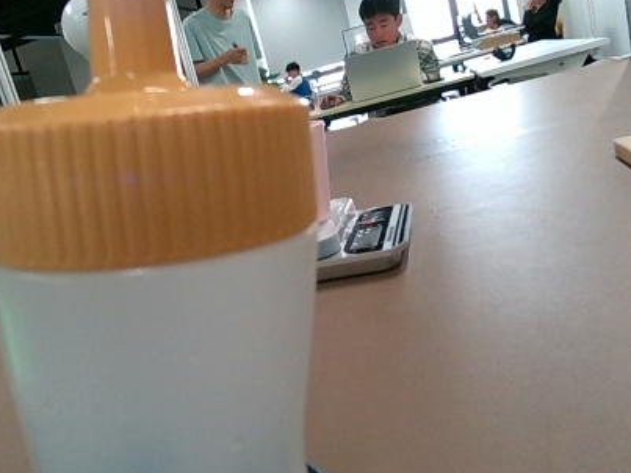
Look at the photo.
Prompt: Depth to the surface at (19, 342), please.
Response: Depth: 7.3 centimeters.

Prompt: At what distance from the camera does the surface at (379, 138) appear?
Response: Approximately 128.5 centimeters.

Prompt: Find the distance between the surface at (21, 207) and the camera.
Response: The surface at (21, 207) sits about 6.7 centimeters away.

